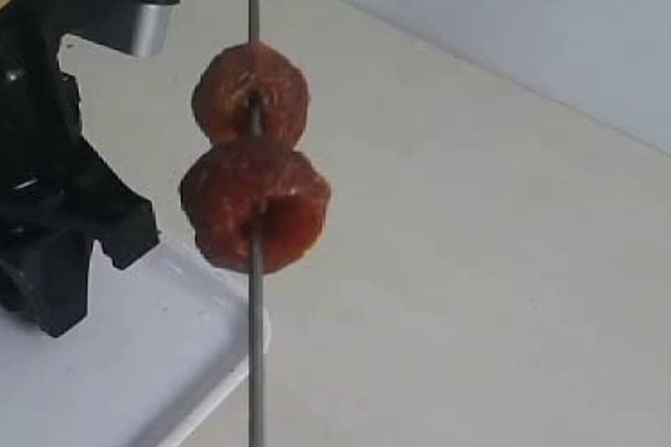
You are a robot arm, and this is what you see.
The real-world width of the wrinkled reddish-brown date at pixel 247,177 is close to 2.1 centimetres.
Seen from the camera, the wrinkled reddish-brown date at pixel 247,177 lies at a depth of 13.1 centimetres.
